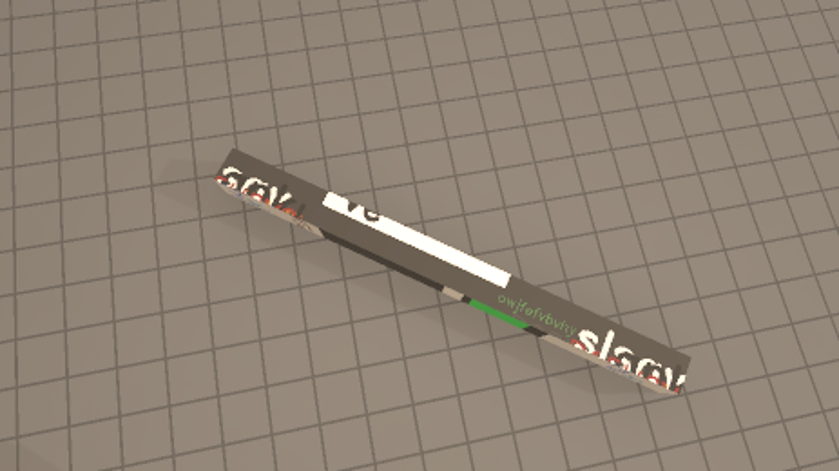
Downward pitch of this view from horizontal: 74 deg
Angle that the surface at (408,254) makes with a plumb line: 89 deg
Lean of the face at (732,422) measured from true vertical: 90 deg
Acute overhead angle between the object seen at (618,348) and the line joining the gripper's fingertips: 25 deg
